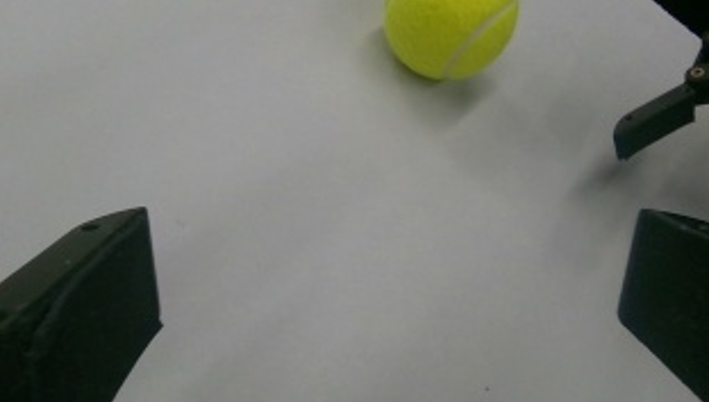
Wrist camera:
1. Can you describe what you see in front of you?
I see a mostly bare, pale grey-white surface with a bright yellow-green tennis ball near the top edge. Two dark gripper jaws reach in from the lower left and lower right. Another dark, jointed piece of equipment comes in at the upper right.
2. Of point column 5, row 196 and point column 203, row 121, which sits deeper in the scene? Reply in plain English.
Point column 203, row 121, I'd say.
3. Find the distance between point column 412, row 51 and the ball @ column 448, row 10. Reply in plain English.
Straight line: 1.0 in.
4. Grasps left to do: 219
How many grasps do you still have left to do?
219 grasps
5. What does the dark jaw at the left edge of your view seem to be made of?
It looks like it is made of hard black plastic.
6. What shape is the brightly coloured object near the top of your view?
Round, like a sphere
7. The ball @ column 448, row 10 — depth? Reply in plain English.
About 8.9 in from the camera.
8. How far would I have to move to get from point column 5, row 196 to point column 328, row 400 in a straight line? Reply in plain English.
Somewhere around 5.4 in.
